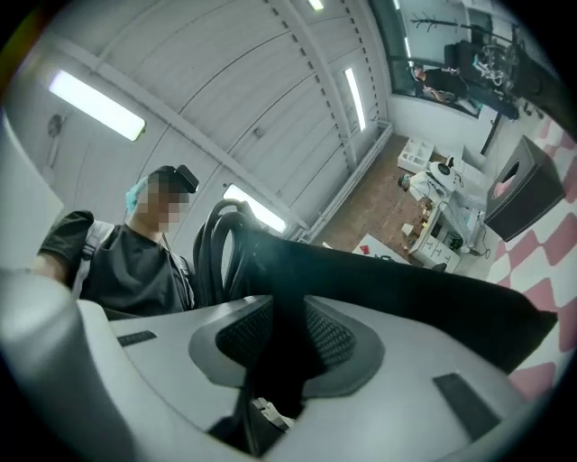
Depth-wise, which is further back, point (373,231) or point (313,201)? -> Point (313,201) lies farther out.
Check whether the distance from the camera to point (215,112) is below 2 feet. -> no
What's the distance to point (176,233) from the camera position? -> Point (176,233) sits about 5.4 feet away.
